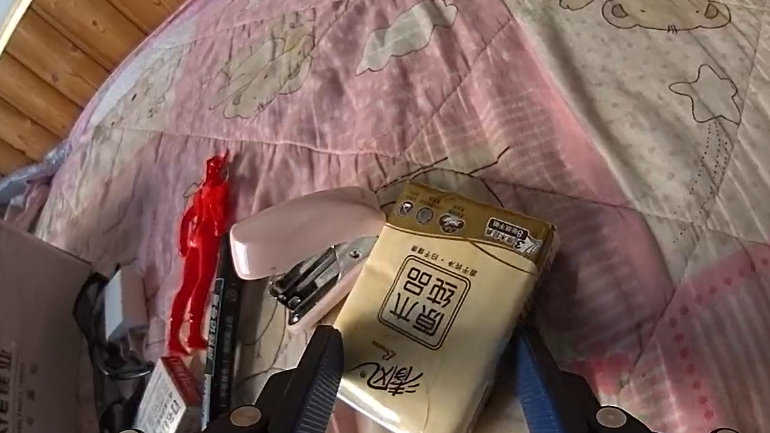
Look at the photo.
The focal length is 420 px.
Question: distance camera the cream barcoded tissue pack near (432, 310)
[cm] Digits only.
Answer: 11.8

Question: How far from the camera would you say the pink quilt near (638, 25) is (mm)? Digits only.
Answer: 153

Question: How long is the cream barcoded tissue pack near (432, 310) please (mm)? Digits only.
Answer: 73

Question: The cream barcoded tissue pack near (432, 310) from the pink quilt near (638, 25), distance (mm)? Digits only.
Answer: 153

